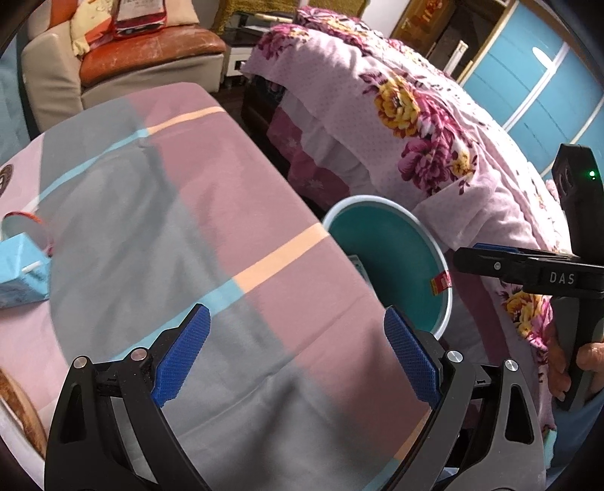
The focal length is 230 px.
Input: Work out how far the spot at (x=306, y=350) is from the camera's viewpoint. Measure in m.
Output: approx. 0.152 m
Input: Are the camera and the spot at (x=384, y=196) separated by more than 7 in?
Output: yep
